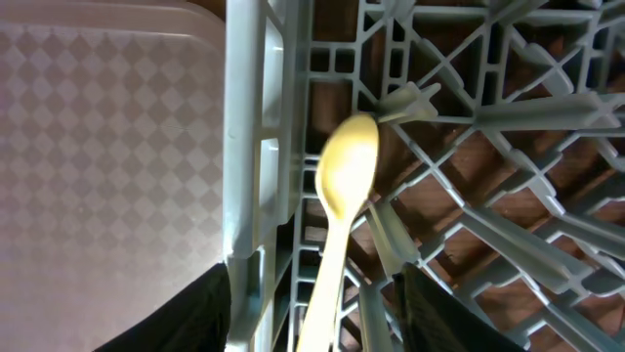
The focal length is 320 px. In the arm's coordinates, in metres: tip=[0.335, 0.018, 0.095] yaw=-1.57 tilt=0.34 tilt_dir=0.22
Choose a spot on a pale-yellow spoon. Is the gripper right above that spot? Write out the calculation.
Pale-yellow spoon: pixel (343, 191)
Going straight down, the gripper lands at: (322, 216)
Gap right in the image ~ 0.011 m
Gap up in the image ~ 0.021 m
Image right, in the arm's axes = (cos(yaw), sin(yaw)) = (cos(-1.57), sin(-1.57)) = (0.001, -1.000)
Image up, in the arm's axes = (-sin(yaw), cos(yaw)) = (1.000, 0.001)
Move = gap right * image right + gap up * image up = 0.011 * (0.001, -1.000) + 0.021 * (1.000, 0.001) = (0.021, -0.011) m
Target = tip + move = (0.335, 0.018) + (0.021, -0.011) = (0.356, 0.007) m
Distance to move = sqrt(0.021**2 + (-0.011)**2) = 0.024 m
Lined up (within 0.02 m)? 0.024 >= 0.02, so no
